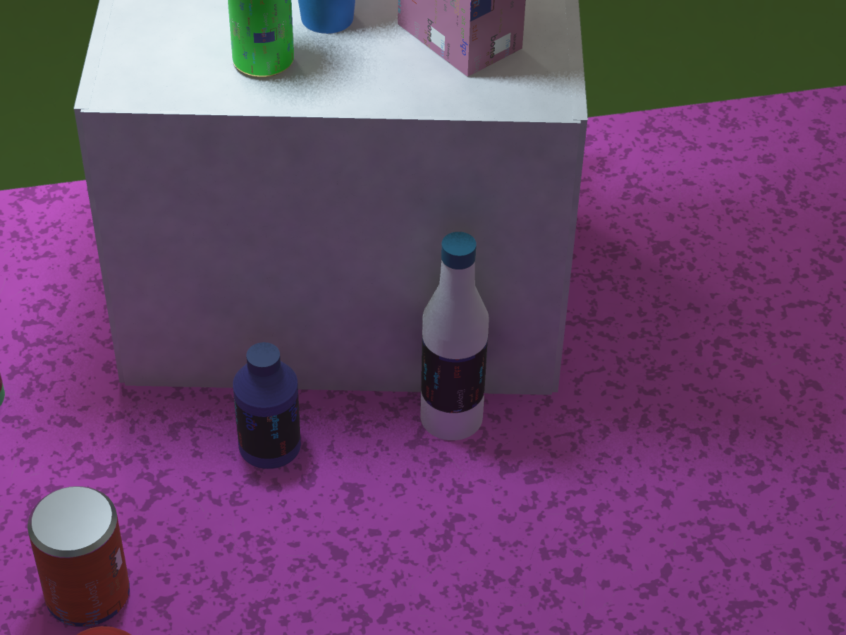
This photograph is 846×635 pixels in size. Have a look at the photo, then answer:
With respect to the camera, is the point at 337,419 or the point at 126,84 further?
the point at 337,419

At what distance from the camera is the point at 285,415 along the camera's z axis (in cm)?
159.0

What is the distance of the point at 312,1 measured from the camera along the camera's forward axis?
59.31 inches

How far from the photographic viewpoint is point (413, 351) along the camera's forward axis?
1662 millimetres

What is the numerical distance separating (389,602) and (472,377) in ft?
0.722

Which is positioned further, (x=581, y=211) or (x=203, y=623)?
(x=581, y=211)

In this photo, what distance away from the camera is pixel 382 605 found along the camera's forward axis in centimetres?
153.2

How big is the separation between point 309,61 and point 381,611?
0.482m

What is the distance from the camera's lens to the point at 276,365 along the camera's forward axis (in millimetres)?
1561

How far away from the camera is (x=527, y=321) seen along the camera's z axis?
1629 mm

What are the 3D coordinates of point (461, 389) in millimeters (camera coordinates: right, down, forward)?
(35, 66, 1610)

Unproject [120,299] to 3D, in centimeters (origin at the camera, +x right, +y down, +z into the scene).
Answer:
(-28.0, -1.7, 161.6)

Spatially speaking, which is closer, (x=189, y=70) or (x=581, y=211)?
(x=189, y=70)

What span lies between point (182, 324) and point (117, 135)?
233 mm

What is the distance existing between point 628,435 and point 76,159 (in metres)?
1.758

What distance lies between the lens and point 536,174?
1.497 metres

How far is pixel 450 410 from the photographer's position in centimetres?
163.0

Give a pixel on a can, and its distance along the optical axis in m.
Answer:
(79, 555), 1.434 m
